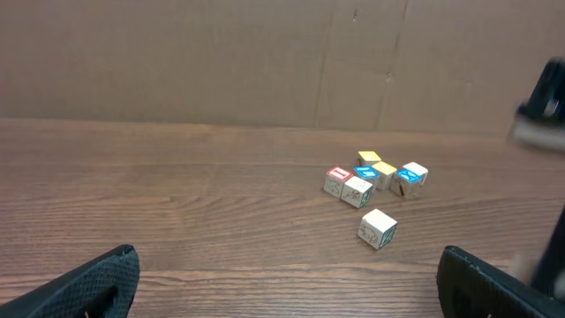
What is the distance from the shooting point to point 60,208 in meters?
0.347

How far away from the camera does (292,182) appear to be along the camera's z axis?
442mm

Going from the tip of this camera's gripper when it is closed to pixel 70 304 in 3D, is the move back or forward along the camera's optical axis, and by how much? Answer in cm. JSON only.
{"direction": "back", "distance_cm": 3.3}

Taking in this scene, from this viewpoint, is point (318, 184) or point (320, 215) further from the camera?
point (318, 184)

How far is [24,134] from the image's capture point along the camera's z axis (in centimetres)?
49.7

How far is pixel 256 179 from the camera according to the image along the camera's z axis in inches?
17.34

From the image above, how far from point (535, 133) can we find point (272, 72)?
45.8 centimetres

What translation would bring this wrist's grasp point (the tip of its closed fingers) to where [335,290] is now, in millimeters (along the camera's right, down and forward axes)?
(52, 96, 189)

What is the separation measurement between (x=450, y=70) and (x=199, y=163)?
21.75 inches

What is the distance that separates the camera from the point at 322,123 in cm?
63.9

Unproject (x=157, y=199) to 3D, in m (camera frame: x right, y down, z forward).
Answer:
(-0.167, 0.052, 0.379)

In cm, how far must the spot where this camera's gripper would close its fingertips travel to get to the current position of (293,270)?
22.1

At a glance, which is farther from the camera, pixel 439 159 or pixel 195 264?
pixel 439 159

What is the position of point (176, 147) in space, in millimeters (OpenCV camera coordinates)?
(-189, -21, 504)

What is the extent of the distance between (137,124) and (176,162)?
187mm

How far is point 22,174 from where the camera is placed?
15.69 inches

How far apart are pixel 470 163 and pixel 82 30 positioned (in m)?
0.759

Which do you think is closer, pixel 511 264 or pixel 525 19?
pixel 511 264

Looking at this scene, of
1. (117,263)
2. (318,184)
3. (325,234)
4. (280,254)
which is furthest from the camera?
(318,184)

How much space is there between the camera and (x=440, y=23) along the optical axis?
562 millimetres

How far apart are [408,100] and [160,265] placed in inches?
22.83

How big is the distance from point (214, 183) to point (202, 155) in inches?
3.32

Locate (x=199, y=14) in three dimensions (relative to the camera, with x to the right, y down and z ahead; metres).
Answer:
(-0.151, -0.262, 0.514)

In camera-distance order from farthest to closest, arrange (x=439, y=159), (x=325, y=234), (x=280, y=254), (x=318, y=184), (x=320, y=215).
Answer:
(x=439, y=159)
(x=318, y=184)
(x=320, y=215)
(x=325, y=234)
(x=280, y=254)

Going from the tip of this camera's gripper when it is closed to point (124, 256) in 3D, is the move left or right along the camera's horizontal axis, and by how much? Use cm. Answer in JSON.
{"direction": "left", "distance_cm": 4.5}

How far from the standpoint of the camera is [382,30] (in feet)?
1.826

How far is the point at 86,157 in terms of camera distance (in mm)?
452
